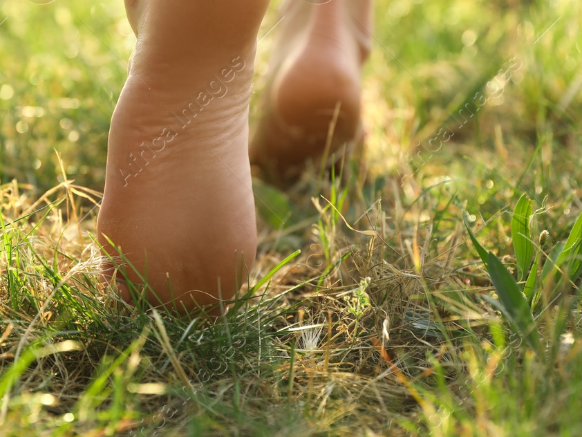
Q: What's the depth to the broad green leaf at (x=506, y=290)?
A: 557 mm.
